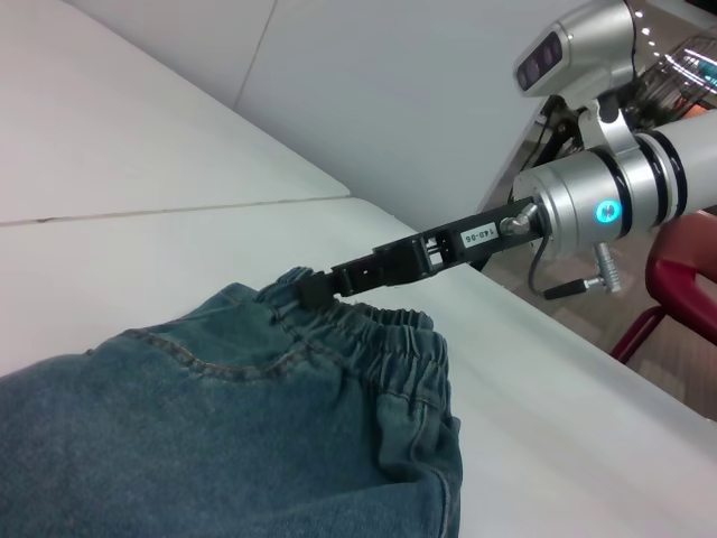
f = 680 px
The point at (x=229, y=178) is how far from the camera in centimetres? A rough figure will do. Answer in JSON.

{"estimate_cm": 72}

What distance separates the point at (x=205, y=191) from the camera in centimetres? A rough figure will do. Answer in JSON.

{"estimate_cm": 66}

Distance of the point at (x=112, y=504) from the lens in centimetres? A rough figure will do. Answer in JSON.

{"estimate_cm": 29}

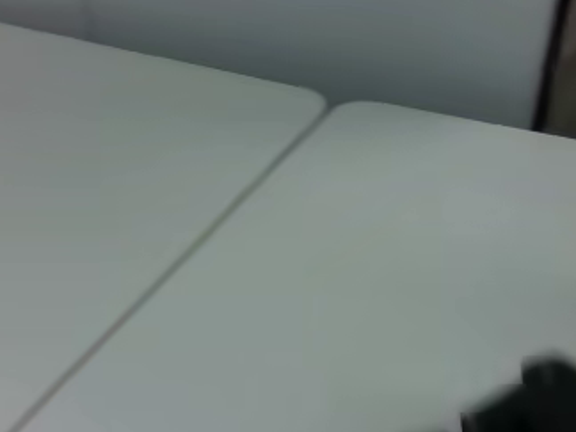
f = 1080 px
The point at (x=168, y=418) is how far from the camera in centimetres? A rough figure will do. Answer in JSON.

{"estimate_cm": 53}

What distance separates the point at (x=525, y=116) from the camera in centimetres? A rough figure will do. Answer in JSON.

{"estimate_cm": 87}

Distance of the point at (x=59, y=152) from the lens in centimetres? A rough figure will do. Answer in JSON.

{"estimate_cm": 77}

